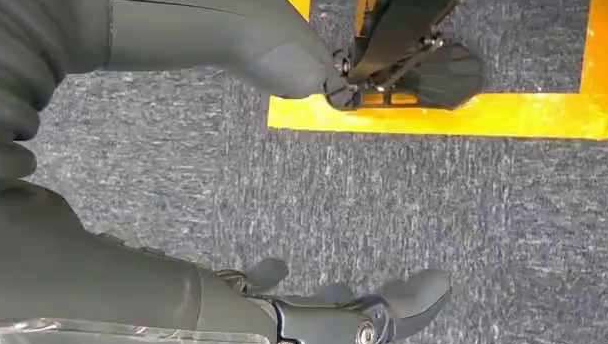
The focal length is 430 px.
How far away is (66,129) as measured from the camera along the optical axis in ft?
3.289

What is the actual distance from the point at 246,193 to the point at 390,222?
10.71 inches

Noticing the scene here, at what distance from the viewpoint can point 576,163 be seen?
577 mm

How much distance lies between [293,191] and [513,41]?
42.3 cm

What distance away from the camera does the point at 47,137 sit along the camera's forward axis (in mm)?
1028

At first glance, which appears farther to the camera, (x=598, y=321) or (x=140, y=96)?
(x=140, y=96)

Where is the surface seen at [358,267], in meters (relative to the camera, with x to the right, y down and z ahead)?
(0.091, 0.157, 0.706)

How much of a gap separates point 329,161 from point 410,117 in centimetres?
15.4

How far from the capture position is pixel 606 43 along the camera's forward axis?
56.8 centimetres

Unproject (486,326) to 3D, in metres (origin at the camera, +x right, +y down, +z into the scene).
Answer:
(0.270, 0.229, 0.618)

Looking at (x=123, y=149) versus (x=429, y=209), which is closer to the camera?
(x=429, y=209)

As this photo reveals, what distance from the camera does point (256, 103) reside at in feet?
2.629

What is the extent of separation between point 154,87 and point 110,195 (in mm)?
248

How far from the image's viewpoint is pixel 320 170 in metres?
0.742

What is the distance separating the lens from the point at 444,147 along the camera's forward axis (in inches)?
25.81

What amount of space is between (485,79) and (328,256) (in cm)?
37.7

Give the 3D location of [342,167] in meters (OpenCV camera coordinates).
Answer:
(0.066, -0.007, 0.726)

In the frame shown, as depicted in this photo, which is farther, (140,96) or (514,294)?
(140,96)

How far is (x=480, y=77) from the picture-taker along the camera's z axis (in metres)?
0.629

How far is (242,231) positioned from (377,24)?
1.656 feet

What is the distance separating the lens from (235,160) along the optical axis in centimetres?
81.4
